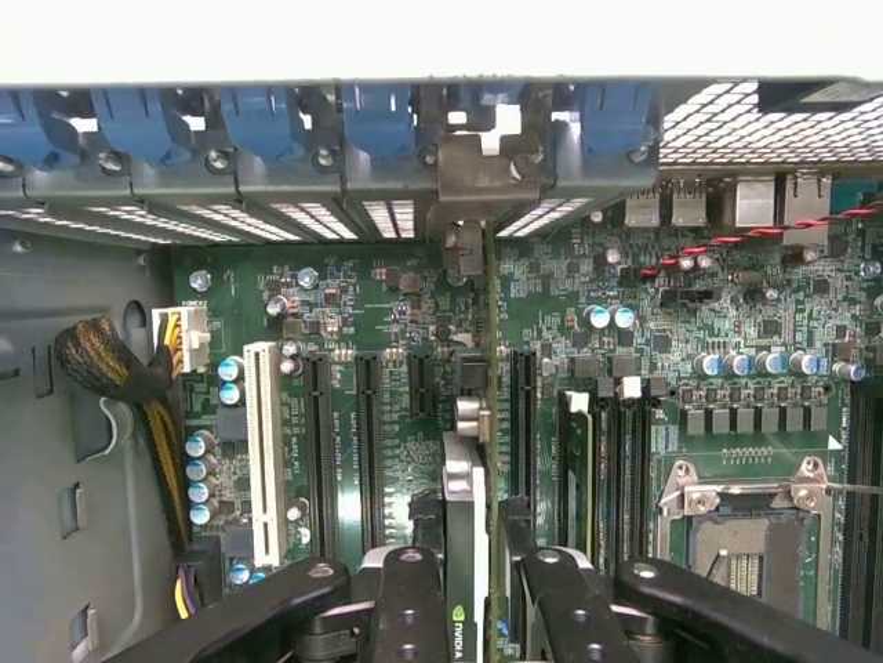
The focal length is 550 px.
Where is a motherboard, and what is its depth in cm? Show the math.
Position in the image: (672, 392)
Endpoints: (184, 414), (849, 425)
Size in the image = sqrt((849 - 184)**2 + (425 - 414)**2) = 665 px
Actual size ~ 27.5 cm
Distance from the camera = focal length * actual size / size in the image = 550 * 27.5 / 665 = 22.7 cm
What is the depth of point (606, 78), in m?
0.066
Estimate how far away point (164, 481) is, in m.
0.207
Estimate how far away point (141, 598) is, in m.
0.194
